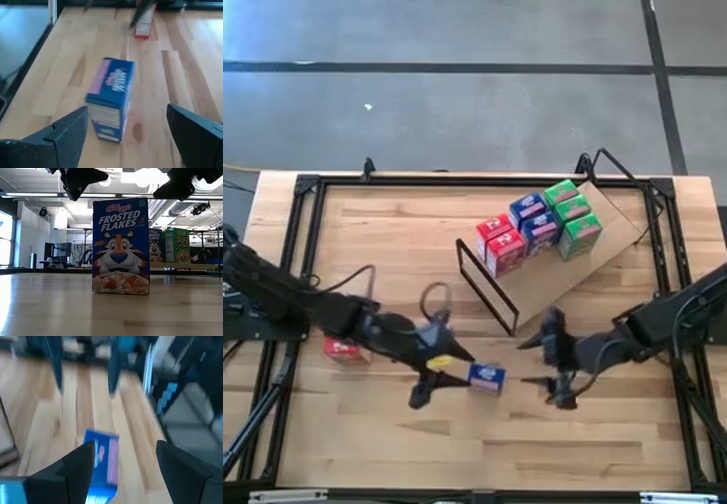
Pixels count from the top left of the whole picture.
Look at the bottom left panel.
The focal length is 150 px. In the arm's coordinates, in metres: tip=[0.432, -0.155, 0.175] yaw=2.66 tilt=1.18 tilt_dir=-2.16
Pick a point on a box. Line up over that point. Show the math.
Box: at (102, 458)
Going straight down, the gripper lands at: (109, 482)
Offset right in the image: about -0.009 m
Offset up in the image: about 0.024 m
Image right, in the arm's axes = (cos(yaw), sin(yaw)) = (cos(2.66), sin(2.66)) = (-0.886, 0.463)
Image up, in the arm's axes = (-sin(yaw), cos(yaw)) = (-0.463, -0.886)
Move = offset right * image right + offset up * image up = -0.009 * (-0.886, 0.463) + 0.024 * (-0.463, -0.886) = (-0.003, -0.025) m
New position = tip + move = (0.432, -0.155) + (-0.003, -0.025) = (0.429, -0.180) m
Distance to move = sqrt((-0.003)^2 + (-0.025)^2) = 0.025 m
Lined up before moving (within 0.02 m)? 0.025 >= 0.02, so no
